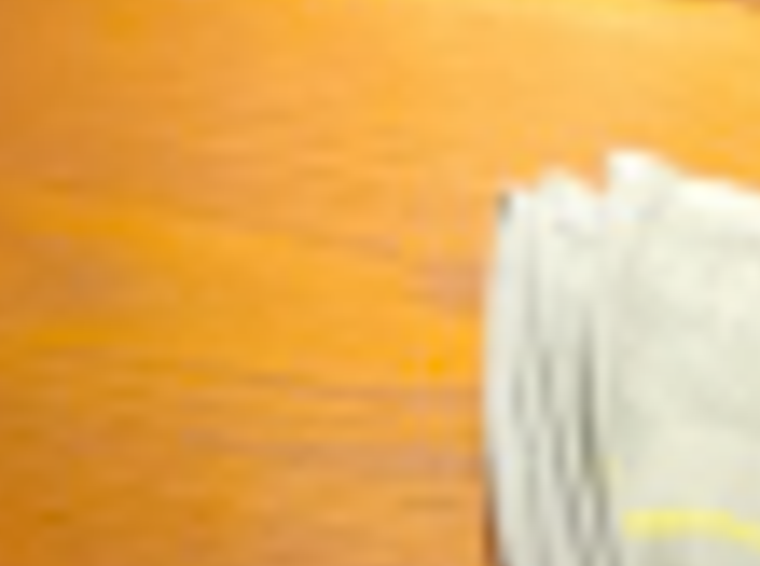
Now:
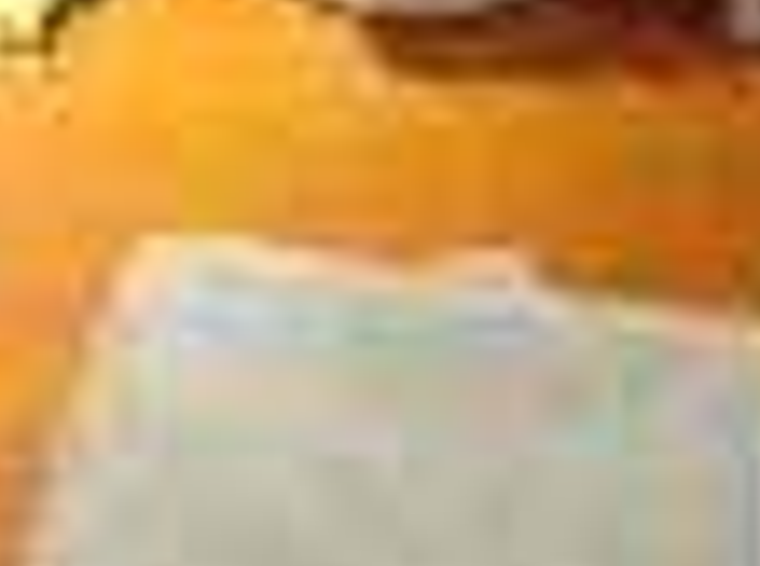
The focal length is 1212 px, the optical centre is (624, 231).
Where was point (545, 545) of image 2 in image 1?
out of view
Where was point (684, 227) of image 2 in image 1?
out of view
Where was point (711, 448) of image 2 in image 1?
out of view
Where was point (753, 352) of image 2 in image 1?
out of view
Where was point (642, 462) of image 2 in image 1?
out of view
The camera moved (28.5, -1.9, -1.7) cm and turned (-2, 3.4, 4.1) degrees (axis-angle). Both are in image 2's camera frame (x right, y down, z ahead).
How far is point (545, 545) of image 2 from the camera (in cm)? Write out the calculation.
Same point in image 1: out of view, so can't triangulate
Estimated depth ≈ 28.4 cm
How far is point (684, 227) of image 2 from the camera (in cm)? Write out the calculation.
Same point in image 1: out of view, so can't triangulate
Estimated depth ≈ 37.7 cm
